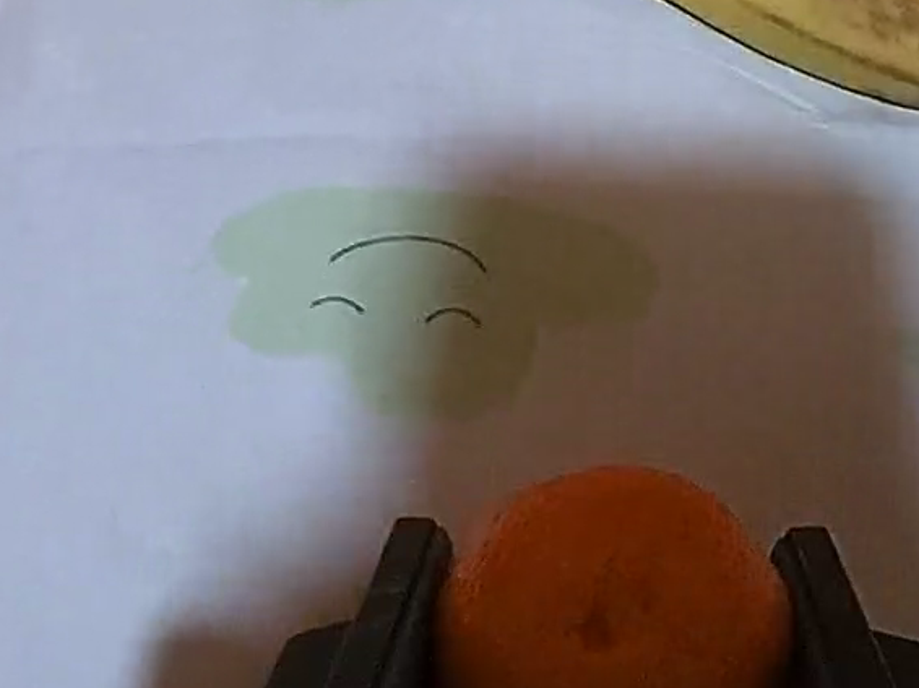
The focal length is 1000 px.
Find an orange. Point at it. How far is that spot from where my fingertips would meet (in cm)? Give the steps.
Where the fingertips would meet: at (603, 547), depth ≈ 13.1 cm
Orange: at (609, 627), depth ≈ 9.2 cm
Forward = object depth − fingertip depth = 9.2 − 13.1 = -3.9 cm
Right of the fingertips ≈ 0.1 cm
Down from the fingertips ≈ -0.2 cm
Straight-line distance = √(forward² + right² + down²) = √((-3.9)² + 0.1² + (-0.2)²) = 3.9 cm
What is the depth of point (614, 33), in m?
0.21
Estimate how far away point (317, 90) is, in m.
0.18
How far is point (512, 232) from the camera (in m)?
0.17
